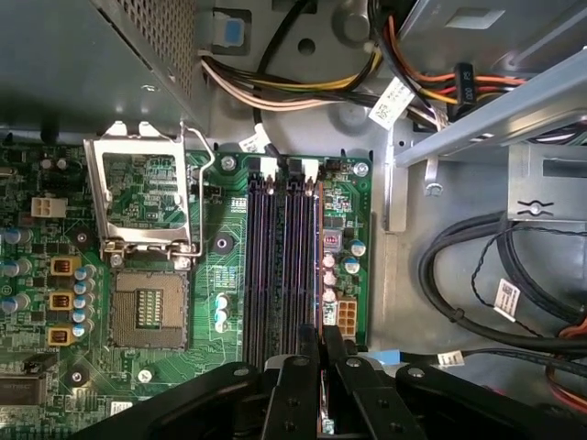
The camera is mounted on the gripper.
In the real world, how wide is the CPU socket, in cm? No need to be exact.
4 cm
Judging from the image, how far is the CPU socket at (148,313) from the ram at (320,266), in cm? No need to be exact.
10 cm
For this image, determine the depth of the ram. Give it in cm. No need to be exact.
19 cm
